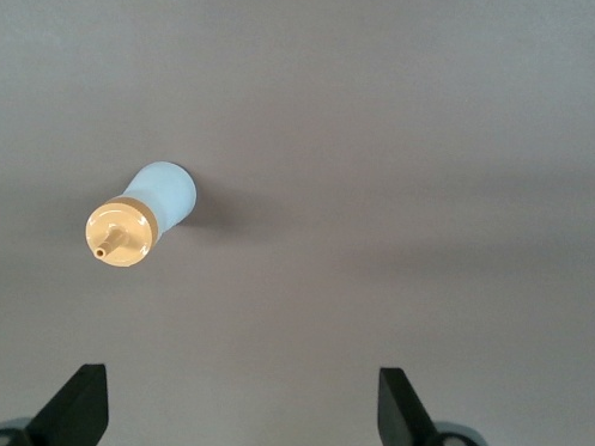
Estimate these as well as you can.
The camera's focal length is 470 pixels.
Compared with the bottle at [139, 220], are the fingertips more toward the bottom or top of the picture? The fingertips are nearer the bottom of the picture than the bottle at [139, 220].
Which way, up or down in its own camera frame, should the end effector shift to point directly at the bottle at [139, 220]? Up.
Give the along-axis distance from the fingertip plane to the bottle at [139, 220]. 205 millimeters or so.
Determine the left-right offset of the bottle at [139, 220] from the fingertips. My estimate is 95 millimeters to the left.
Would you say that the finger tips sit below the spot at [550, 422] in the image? No.
